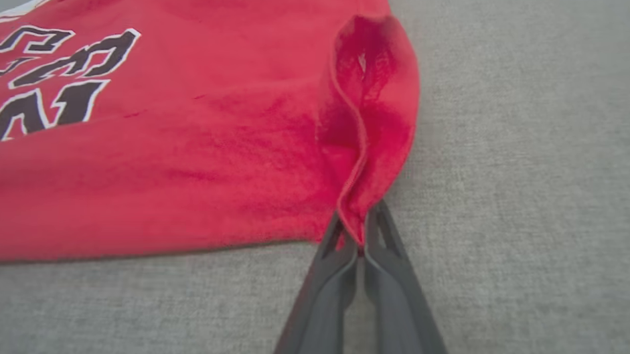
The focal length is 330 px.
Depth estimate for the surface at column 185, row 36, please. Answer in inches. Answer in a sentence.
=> Along the camera's viewing axis, the surface at column 185, row 36 is 7.5 inches out.
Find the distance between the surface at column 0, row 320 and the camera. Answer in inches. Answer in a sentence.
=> Measured from the camera, the surface at column 0, row 320 is 4.9 inches away.
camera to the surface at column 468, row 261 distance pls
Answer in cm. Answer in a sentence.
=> The surface at column 468, row 261 is at a depth of 9.2 centimetres.
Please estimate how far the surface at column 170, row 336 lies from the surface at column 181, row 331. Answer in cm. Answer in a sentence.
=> The distance from the surface at column 170, row 336 to the surface at column 181, row 331 is 0.4 centimetres.
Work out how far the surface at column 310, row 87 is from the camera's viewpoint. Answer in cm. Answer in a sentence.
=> The estimated depth of the surface at column 310, row 87 from the camera is 13.2 centimetres.
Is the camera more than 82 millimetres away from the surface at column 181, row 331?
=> yes
